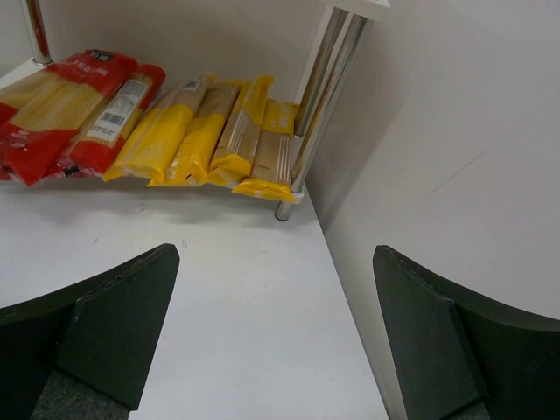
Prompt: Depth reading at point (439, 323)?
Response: 8.1 cm

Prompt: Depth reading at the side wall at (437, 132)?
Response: 40.2 cm

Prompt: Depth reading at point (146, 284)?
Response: 12.1 cm

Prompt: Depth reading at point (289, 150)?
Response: 57.0 cm

